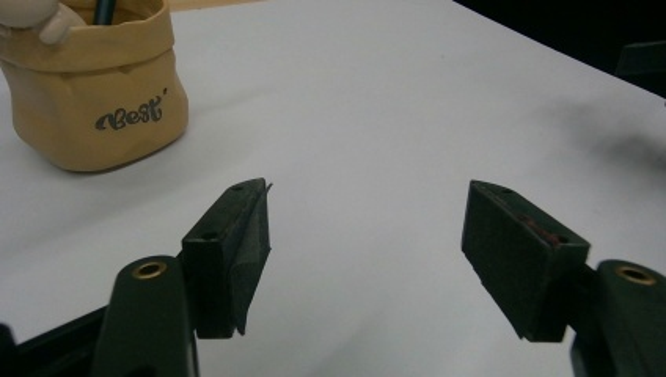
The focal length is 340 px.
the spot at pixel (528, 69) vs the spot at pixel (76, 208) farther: spot at pixel (528, 69)
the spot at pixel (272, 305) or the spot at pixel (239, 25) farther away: spot at pixel (239, 25)
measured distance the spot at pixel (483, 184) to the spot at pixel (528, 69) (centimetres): 38.9
